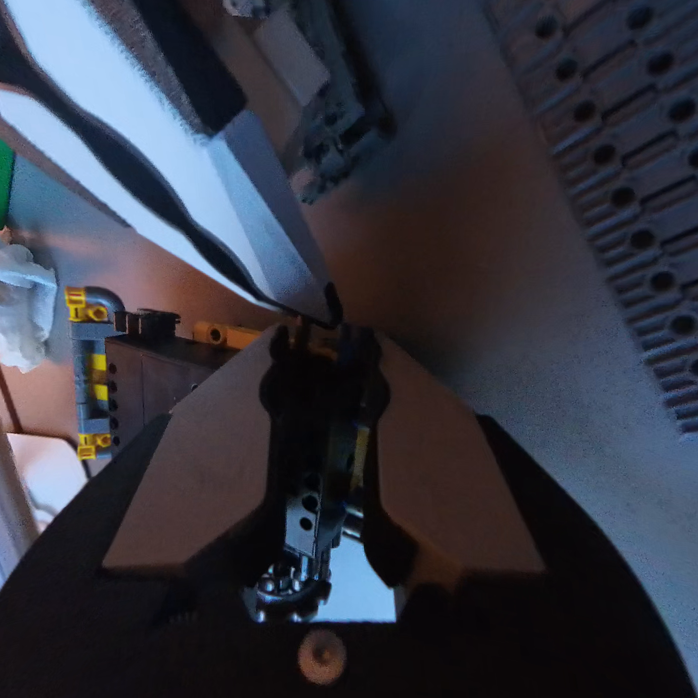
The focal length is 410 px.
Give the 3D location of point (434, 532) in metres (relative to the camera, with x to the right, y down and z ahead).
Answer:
(0.014, 0.031, 0.067)

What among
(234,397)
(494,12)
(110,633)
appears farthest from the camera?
(494,12)

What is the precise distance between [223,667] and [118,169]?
4.45 inches

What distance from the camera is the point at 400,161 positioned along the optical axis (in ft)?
0.48

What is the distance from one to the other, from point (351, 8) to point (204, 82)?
0.10 m

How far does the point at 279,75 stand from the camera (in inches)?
4.15

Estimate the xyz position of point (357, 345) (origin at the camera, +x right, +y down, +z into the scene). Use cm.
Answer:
(0.2, 0.0, 12.9)

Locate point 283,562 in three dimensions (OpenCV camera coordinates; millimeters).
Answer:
(-23, 75, 135)

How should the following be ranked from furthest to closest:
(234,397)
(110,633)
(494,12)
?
1. (494,12)
2. (234,397)
3. (110,633)

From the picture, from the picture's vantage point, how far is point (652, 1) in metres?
0.11

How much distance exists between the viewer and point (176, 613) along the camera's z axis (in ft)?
0.19

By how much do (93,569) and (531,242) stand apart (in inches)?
5.41

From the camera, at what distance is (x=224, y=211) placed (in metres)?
0.09

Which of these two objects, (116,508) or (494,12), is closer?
(116,508)

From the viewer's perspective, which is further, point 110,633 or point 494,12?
point 494,12

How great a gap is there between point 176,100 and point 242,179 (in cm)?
1.8

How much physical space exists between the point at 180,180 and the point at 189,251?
0.03 metres

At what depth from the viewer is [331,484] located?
12.8 cm

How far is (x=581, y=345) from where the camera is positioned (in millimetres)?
129

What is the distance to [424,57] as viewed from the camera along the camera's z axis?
0.14m

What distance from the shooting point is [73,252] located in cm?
26.6

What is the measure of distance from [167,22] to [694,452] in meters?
0.16
